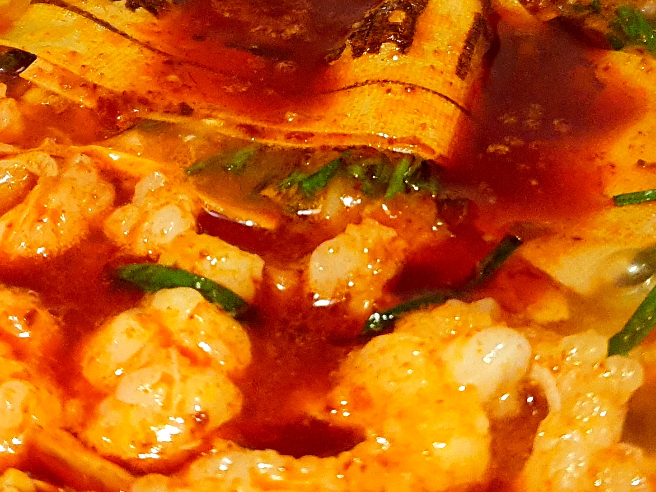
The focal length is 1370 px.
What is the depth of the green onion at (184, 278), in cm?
20.5
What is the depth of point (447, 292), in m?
0.202
